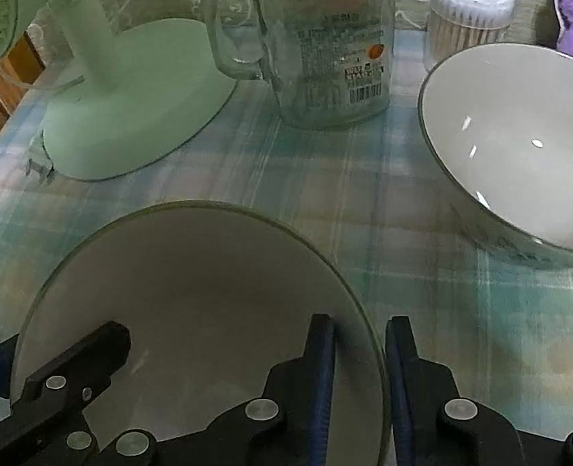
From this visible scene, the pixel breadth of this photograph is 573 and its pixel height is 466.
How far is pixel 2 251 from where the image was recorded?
0.823ft

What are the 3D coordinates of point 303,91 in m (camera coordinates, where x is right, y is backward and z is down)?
(0.008, -0.226, -0.079)

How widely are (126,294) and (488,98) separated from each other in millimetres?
187

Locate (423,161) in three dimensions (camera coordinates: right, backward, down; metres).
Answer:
(0.079, -0.231, -0.042)

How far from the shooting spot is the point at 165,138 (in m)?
0.265

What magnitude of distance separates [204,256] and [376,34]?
140 millimetres

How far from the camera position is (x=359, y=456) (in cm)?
10.2

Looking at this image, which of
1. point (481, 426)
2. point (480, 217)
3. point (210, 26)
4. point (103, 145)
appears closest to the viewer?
point (481, 426)

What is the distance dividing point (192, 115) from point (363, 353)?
0.214 meters

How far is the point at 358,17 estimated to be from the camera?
0.185m

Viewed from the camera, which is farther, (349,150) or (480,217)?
(349,150)

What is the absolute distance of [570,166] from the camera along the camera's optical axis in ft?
0.590

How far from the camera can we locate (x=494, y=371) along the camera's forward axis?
0.166m

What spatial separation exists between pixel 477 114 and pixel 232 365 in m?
0.162

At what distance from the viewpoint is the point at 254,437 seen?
0.073 meters

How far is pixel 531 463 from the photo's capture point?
0.061 metres

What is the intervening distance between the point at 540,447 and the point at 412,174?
0.597ft

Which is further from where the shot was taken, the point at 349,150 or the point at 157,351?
the point at 349,150

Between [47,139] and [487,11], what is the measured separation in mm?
323

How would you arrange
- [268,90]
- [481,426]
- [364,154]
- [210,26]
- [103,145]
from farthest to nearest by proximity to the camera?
[268,90] > [103,145] > [364,154] > [210,26] > [481,426]

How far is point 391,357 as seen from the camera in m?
0.101

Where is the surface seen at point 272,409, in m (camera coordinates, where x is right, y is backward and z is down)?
(-0.004, -0.080, 0.036)

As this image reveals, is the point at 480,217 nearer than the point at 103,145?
Yes
